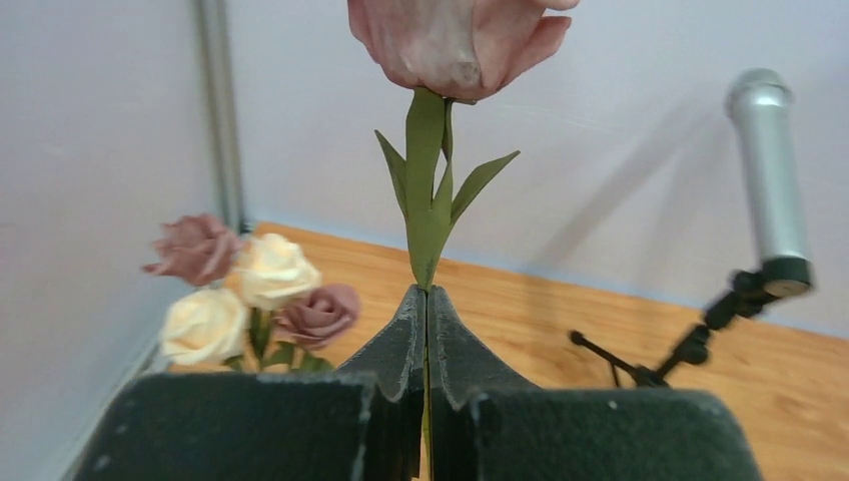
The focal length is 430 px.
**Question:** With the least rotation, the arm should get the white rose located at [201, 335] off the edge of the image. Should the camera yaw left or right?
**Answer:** Right.

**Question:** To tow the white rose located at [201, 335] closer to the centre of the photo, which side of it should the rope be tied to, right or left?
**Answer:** Right.

